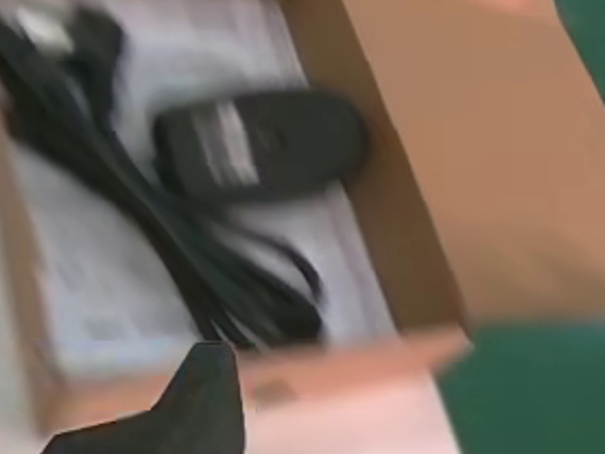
Between the point at (110, 188) and the box at pixel (520, 153), the greater distance from the camera belongs to the box at pixel (520, 153).
In the real scene, the point at (112, 389) and the box at pixel (520, 153) are separated by 25.1 centimeters, point to point.
Between the point at (27, 249) and the mouse at pixel (258, 138), the nearer to the camera turns out to be the point at (27, 249).
The Euclidean distance from the mouse at pixel (258, 138) to the point at (27, 249) measures 11.7 centimeters.
The point at (57, 369) is at a depth of 34.9 centimeters.
Comparing the point at (112, 389) and the point at (551, 132), the smaller distance from the camera belongs to the point at (112, 389).
The z-distance from the camera to the point at (232, 221) is 43.3 centimeters.
By my estimate, the point at (555, 164) is 51.1 centimeters from the camera.
